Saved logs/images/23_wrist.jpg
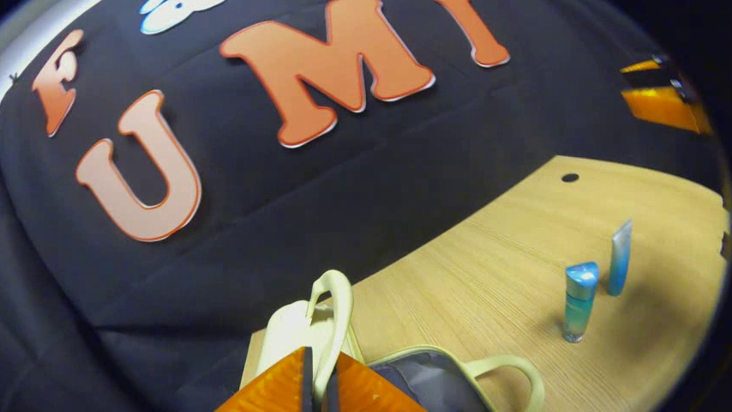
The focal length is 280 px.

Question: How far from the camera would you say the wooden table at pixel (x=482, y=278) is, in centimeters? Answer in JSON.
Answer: {"result_cm": 50.3}

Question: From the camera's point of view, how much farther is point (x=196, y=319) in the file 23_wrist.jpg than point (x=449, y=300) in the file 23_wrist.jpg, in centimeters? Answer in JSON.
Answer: {"result_cm": 9.3}

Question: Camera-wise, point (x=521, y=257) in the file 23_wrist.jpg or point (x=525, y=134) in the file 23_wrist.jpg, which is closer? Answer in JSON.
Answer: {"result": "point (x=521, y=257) in the file 23_wrist.jpg"}

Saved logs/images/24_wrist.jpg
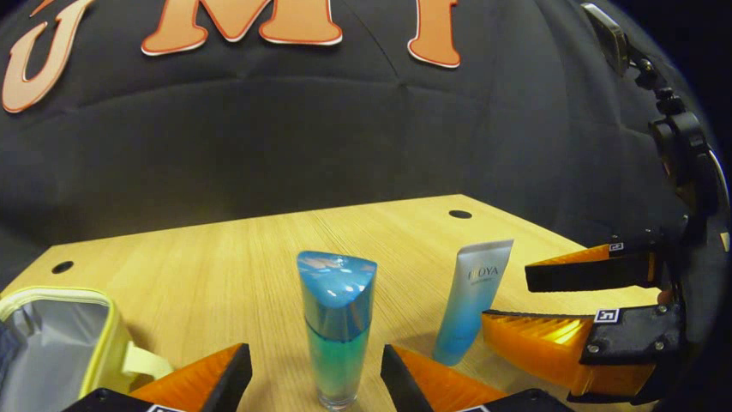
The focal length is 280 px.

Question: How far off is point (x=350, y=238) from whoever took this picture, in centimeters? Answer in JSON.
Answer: {"result_cm": 46.9}

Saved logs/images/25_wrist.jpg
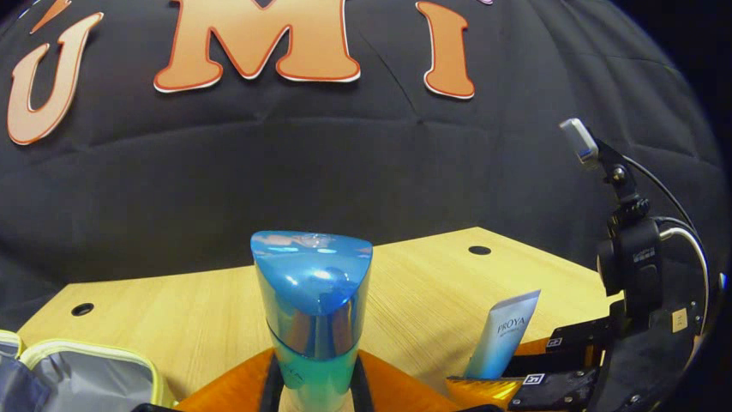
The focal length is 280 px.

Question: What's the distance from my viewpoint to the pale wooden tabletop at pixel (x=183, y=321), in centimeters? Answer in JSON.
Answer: {"result_cm": 31.5}

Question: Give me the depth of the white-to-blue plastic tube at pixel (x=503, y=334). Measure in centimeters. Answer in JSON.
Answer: {"result_cm": 17.1}

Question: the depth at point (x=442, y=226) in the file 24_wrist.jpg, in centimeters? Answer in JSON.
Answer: {"result_cm": 55.0}

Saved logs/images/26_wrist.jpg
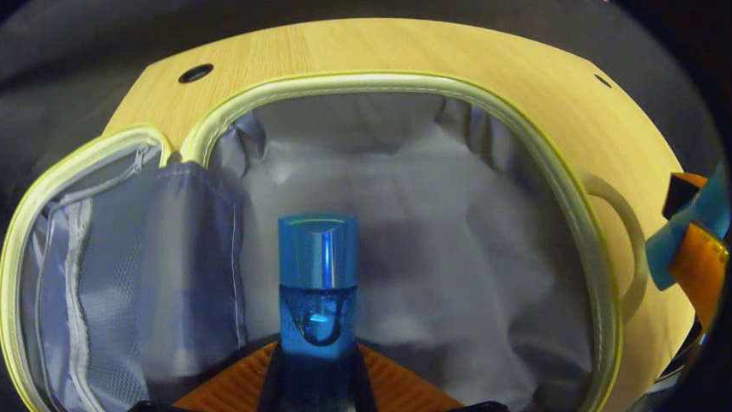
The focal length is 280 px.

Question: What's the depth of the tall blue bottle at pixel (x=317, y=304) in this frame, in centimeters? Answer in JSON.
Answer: {"result_cm": 11.1}

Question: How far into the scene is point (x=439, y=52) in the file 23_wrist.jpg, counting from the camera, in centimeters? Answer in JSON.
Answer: {"result_cm": 55.4}

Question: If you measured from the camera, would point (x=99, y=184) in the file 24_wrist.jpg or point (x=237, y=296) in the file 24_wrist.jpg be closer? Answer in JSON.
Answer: {"result": "point (x=237, y=296) in the file 24_wrist.jpg"}

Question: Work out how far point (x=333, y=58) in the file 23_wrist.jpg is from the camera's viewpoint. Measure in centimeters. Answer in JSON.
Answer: {"result_cm": 49.0}

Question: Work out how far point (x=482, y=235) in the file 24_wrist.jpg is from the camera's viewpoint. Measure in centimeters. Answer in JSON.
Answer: {"result_cm": 51.9}

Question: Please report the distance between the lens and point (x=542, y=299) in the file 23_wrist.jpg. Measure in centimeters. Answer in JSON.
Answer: {"result_cm": 37.1}

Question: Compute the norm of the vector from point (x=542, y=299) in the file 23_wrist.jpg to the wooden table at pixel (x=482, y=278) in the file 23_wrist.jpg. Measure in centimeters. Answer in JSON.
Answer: {"result_cm": 14.8}

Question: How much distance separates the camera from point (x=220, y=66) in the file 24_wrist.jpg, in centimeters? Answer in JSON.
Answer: {"result_cm": 39.1}

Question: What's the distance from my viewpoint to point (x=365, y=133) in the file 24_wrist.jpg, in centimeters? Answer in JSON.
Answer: {"result_cm": 58.6}

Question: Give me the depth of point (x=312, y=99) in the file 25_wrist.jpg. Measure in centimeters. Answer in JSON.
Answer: {"result_cm": 47.7}

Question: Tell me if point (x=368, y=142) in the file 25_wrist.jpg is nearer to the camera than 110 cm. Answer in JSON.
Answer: {"result": true}

